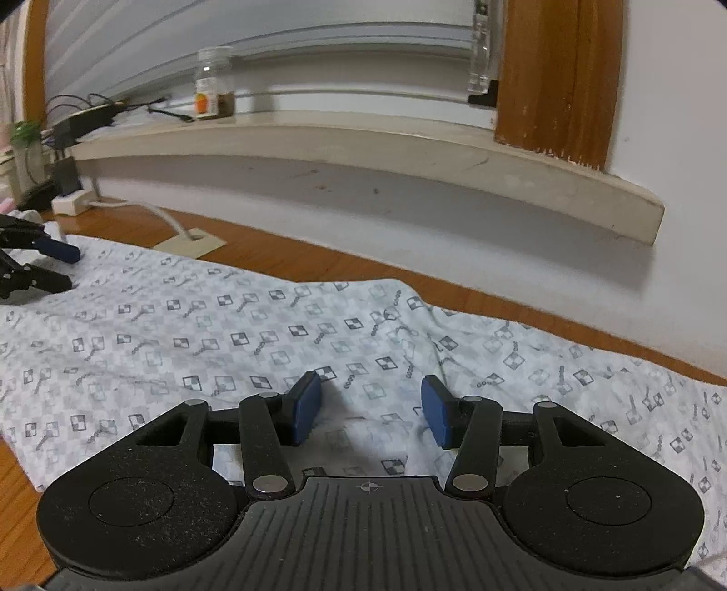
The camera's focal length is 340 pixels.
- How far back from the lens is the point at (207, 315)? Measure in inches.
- 7.7 in
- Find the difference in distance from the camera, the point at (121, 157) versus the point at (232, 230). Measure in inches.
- 2.6 in
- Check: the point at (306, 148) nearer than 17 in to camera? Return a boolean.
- true
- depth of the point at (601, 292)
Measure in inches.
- 7.9 in
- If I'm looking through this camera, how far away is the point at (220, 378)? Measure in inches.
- 6.2 in
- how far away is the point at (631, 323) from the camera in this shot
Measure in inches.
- 7.8 in
